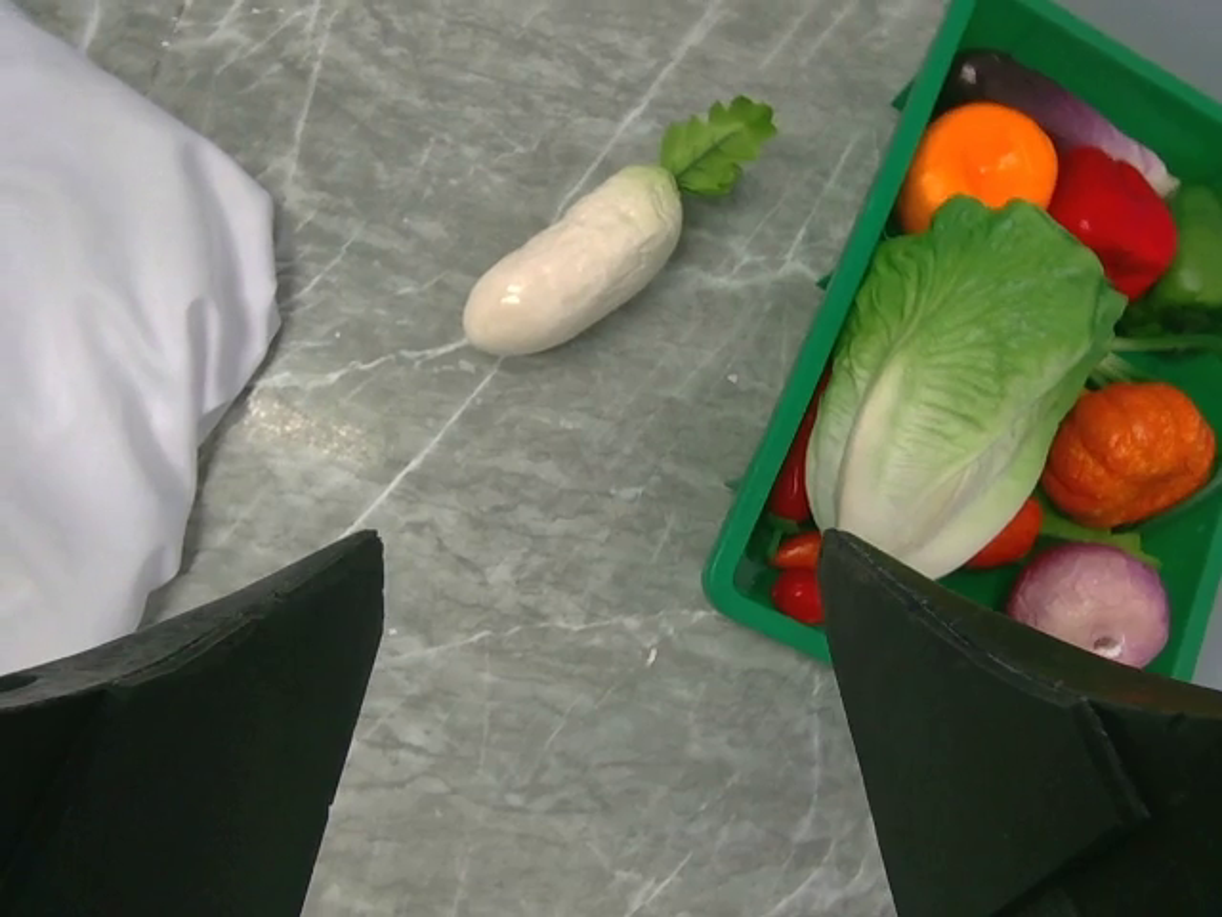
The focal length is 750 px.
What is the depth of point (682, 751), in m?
0.378
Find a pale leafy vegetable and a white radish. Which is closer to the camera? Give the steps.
Pale leafy vegetable: at (982, 319), depth ≈ 31.5 cm
White radish: at (613, 239), depth ≈ 34.8 cm
Comparison: 31.5 < 34.8
Closer to the camera: pale leafy vegetable
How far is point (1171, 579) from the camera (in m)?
0.389
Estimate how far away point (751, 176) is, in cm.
42.3
